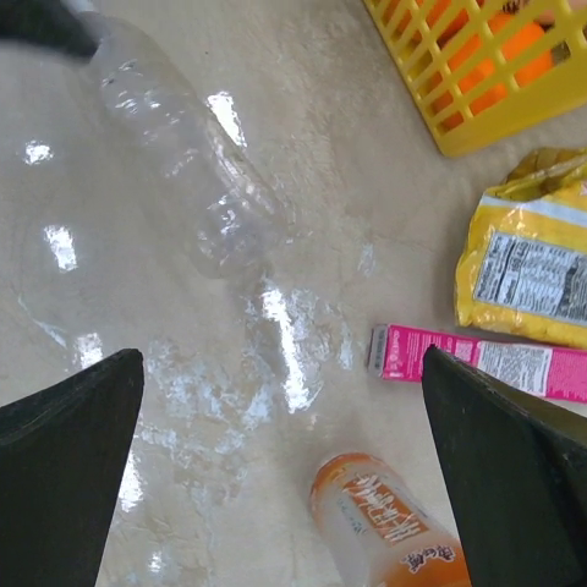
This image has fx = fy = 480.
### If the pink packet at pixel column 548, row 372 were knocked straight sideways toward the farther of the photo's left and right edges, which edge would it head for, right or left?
left

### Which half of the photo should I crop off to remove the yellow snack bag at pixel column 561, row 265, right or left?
right

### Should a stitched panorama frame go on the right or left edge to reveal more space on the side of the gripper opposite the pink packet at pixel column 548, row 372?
left

